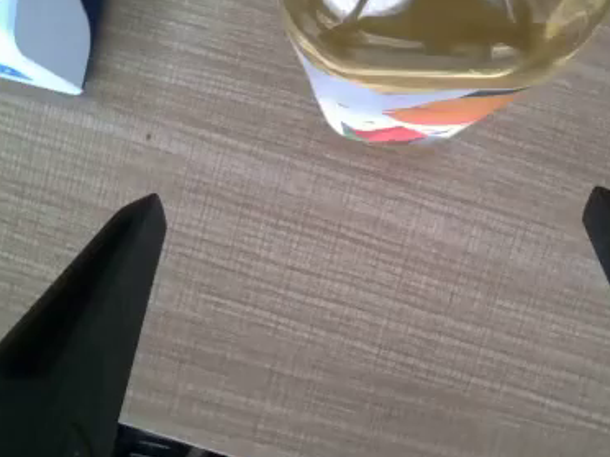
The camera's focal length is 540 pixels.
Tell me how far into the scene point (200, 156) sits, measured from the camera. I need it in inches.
9.4in
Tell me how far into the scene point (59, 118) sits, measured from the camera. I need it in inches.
9.5in
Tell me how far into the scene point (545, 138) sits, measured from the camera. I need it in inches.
9.0in
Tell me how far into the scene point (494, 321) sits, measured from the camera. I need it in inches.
9.2in
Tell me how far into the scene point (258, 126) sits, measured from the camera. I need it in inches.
9.3in
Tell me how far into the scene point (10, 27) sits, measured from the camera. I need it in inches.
7.4in
